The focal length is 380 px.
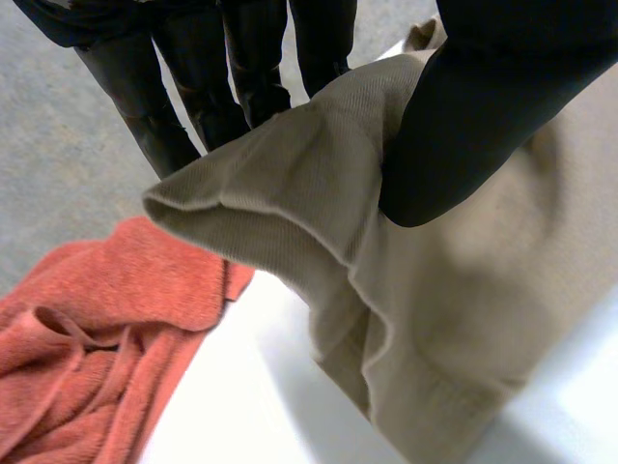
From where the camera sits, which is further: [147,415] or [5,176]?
[5,176]

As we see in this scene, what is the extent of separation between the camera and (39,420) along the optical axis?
239 mm

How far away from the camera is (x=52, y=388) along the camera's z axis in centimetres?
25.2

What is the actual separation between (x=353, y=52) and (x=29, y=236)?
2.006 feet

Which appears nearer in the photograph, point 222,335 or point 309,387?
point 309,387

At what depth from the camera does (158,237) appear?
12.59 inches

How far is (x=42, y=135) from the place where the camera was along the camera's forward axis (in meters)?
0.529

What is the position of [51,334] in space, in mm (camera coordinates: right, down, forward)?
(-179, 69, 260)

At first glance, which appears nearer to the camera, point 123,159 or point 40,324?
point 40,324

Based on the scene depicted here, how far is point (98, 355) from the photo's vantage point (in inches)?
10.90

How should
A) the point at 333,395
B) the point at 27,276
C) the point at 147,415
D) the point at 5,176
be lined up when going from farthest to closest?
the point at 5,176 > the point at 27,276 > the point at 147,415 > the point at 333,395

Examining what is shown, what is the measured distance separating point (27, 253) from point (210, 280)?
0.429 m

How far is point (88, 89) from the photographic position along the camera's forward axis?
1.759ft

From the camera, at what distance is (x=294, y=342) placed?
244mm

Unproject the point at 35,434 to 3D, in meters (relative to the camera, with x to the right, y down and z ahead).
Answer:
(-0.173, 0.125, 0.236)

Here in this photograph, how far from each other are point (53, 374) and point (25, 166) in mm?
403

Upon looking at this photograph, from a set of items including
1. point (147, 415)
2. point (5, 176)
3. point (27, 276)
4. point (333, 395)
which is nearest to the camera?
point (333, 395)

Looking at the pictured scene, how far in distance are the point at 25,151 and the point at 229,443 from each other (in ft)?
1.736

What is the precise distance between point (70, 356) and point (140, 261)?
82 mm

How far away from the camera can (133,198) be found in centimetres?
60.2

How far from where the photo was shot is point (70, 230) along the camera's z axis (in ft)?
1.899

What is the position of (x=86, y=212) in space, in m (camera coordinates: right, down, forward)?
(-0.345, -0.036, 0.581)

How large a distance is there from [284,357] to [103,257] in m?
0.162
